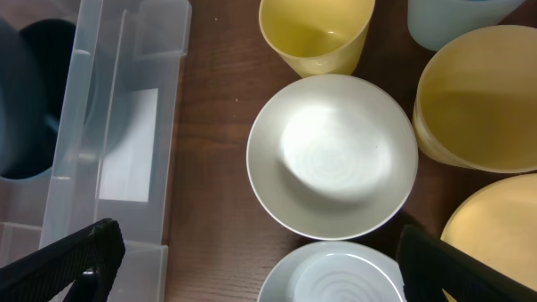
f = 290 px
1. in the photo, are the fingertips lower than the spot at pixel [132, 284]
No.
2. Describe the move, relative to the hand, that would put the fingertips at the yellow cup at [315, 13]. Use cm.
Right by 4.8 centimeters, then up by 6.8 centimeters, then forward by 19.3 centimeters.
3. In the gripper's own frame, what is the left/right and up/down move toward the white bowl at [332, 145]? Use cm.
Right by 6.5 centimeters, then down by 3.5 centimeters.
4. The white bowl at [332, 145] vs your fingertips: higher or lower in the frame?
Higher.
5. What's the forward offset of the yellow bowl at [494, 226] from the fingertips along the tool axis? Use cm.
8.7 centimeters.
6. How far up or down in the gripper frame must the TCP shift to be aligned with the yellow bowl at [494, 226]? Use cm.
Down by 6.6 centimeters.
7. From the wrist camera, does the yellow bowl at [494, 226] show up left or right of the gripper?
Right.
